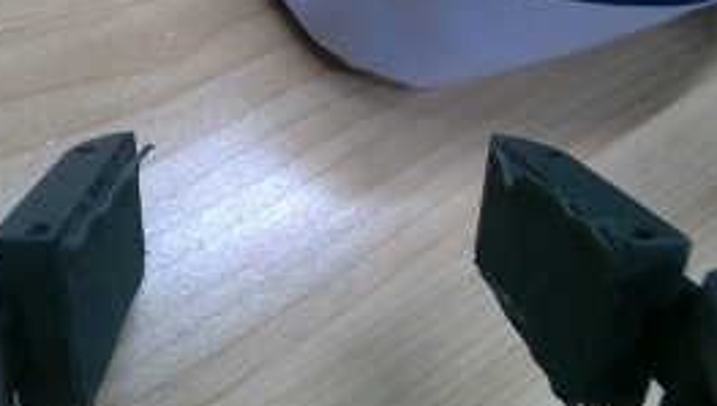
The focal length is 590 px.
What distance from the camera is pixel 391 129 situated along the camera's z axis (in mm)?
146

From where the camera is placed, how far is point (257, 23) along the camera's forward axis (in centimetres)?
14.4

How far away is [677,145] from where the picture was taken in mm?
187

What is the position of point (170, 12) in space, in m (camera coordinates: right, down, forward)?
(-0.045, -0.045, 0.134)

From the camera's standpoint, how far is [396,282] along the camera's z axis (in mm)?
127

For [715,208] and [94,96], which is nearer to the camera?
[94,96]

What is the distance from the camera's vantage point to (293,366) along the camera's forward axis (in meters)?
0.11

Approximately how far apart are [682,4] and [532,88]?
0.130 feet

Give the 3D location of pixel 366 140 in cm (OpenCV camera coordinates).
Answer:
(0.1, -1.5, 14.1)

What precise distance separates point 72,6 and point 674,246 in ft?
0.40

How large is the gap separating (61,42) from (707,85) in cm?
19.7

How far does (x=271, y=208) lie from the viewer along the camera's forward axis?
0.12m

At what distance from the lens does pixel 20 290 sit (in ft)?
0.21

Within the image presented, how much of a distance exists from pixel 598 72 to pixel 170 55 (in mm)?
129

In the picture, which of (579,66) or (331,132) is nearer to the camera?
(331,132)

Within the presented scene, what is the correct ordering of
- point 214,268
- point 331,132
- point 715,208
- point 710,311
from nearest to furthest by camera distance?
point 710,311 < point 214,268 < point 331,132 < point 715,208

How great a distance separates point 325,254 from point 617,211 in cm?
6.0

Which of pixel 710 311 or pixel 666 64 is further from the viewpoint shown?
pixel 666 64

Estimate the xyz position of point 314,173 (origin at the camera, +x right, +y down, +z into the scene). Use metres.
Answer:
(-0.010, -0.007, 0.131)

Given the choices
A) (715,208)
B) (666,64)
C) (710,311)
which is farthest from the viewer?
(666,64)

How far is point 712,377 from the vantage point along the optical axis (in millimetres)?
67

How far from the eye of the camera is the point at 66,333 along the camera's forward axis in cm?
6.6
